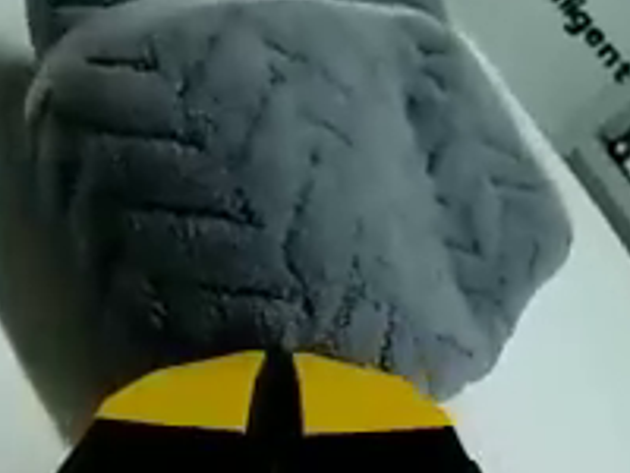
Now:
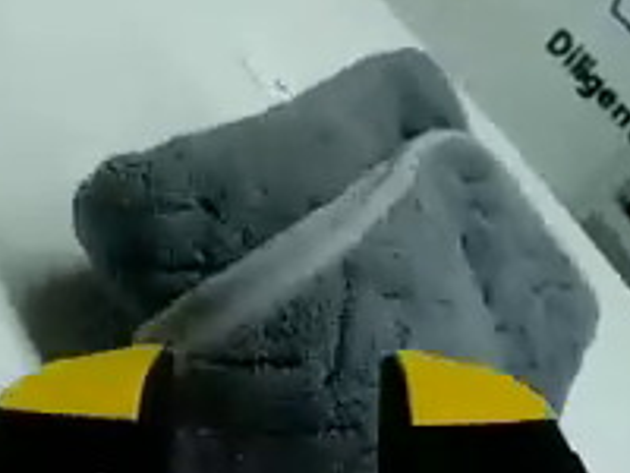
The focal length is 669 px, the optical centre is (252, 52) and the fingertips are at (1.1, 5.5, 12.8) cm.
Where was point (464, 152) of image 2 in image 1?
[429, 29]
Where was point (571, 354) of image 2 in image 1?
[529, 259]
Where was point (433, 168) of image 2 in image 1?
[390, 30]
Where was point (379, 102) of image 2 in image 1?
out of view
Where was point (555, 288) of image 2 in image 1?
[517, 187]
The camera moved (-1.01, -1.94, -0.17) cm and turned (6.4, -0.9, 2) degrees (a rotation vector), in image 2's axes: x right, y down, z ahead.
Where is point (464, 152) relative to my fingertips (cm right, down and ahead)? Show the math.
In image 1: (429, 29)
Lens distortion: too large to triangulate
Depth ≈ 21.2 cm
Right of the camera ≈ 7.0 cm
Down from the camera ≈ 3.3 cm
From the fingertips = (right, down, depth) - fingertips = (7.0, 3.3, 21.2) - (1.1, 5.5, 12.8) = (5.9, -2.2, 8.4) cm
Would closing now pinch that exact spot? no
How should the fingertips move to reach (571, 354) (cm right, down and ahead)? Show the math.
In image 1: (529, 259)
Lens distortion: too large to triangulate
Depth ≈ 20.0 cm
Right of the camera ≈ 11.3 cm
Down from the camera ≈ 10.7 cm
From the fingertips = (right, down, depth) - fingertips = (11.3, 10.7, 20.0) - (1.1, 5.5, 12.8) = (10.2, 5.2, 7.2) cm
Would closing now pinch that exact spot? no
